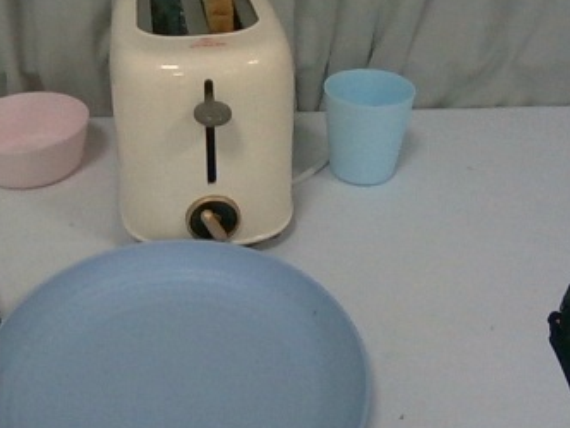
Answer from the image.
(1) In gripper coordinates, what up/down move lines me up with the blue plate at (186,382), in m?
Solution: down: 0.254 metres
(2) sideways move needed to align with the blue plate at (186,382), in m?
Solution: left: 0.013 metres
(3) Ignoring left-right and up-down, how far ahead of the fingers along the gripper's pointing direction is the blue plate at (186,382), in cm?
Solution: approx. 21.1 centimetres
